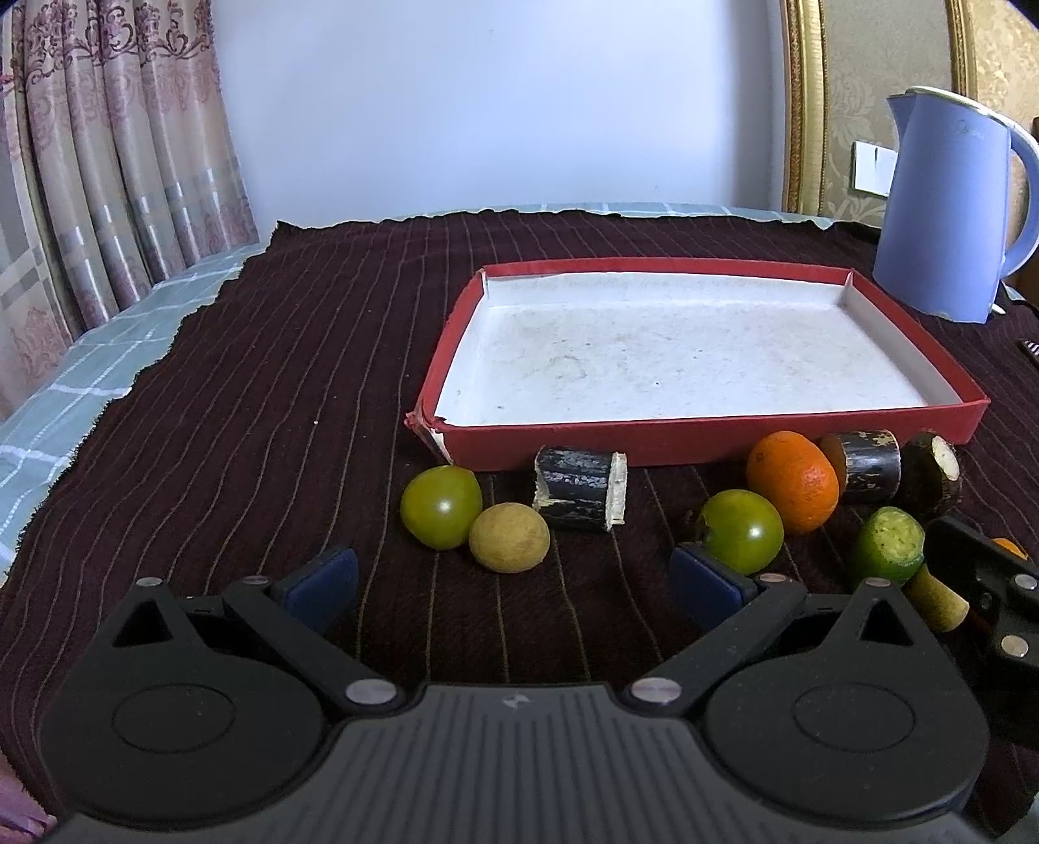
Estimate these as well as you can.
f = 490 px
Q: Grasp planning: width of the green fruit at x=441, y=502 (millimeters)? Tell me briefly.
A: Approximately 30 millimetres.
Q: Which sits in front relative to the camera, the green fruit at x=441, y=502 or the dark cloth at x=261, y=446? Answer in a sentence.
A: The green fruit is closer to the camera.
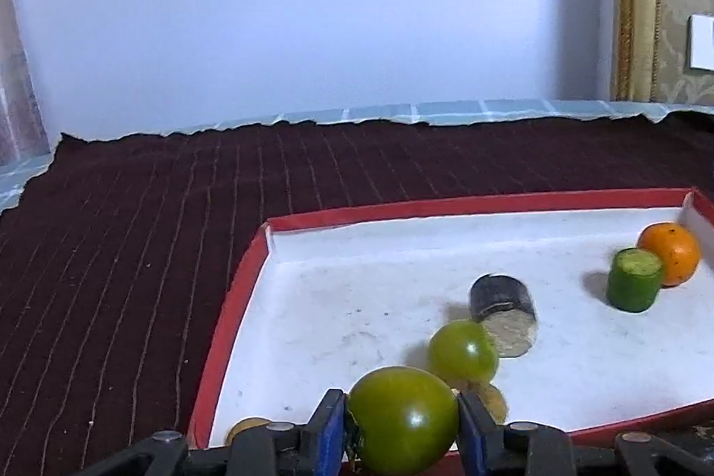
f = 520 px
Q: Grasp planning: width of the green tomato at x=404, y=412 (millimeters)? Tell me briefly.
A: Approximately 27 millimetres.
